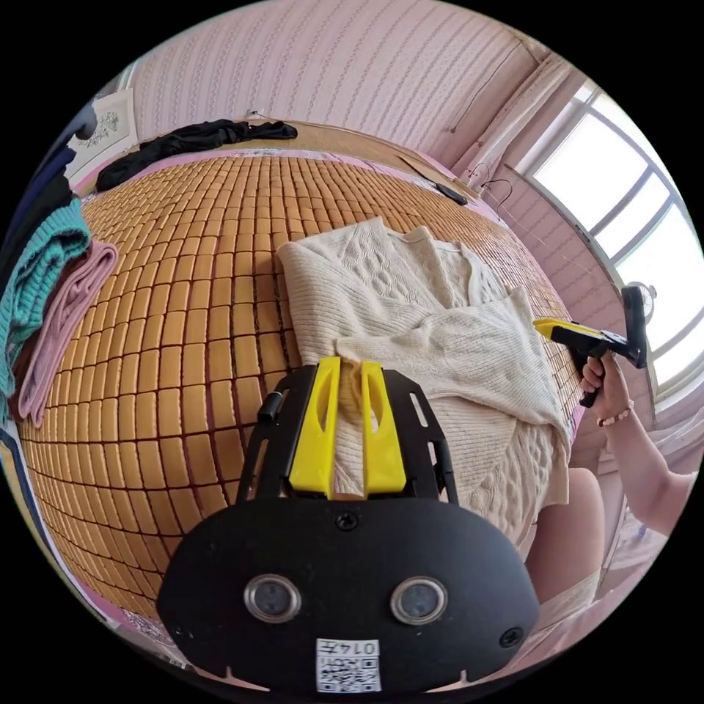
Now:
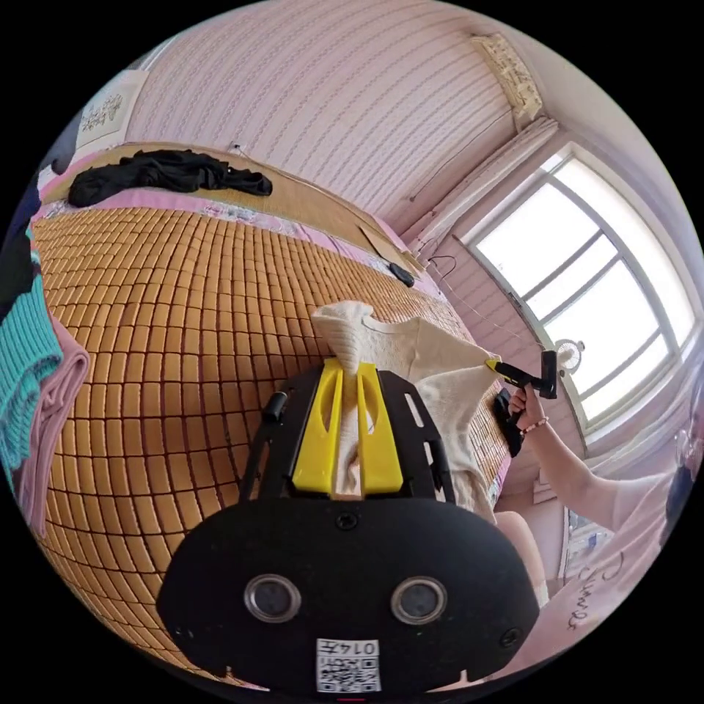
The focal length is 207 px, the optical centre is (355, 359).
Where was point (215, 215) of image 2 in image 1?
[241, 155]
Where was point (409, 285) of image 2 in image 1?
[461, 203]
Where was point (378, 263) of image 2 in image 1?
[422, 182]
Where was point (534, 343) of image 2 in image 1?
[607, 283]
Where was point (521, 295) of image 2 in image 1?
[588, 228]
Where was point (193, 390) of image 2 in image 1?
[206, 261]
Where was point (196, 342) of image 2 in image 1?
[217, 229]
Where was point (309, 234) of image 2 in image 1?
[340, 158]
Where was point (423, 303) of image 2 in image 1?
[480, 222]
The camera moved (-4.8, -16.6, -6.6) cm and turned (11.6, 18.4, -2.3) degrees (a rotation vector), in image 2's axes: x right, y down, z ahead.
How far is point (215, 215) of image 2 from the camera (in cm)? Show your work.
Same point in image 1: (241, 155)
Lens distortion: too large to triangulate
Depth ≈ 50.0 cm
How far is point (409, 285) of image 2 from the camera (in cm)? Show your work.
Same point in image 1: (461, 203)
Lens distortion: too large to triangulate
Depth ≈ 118.5 cm
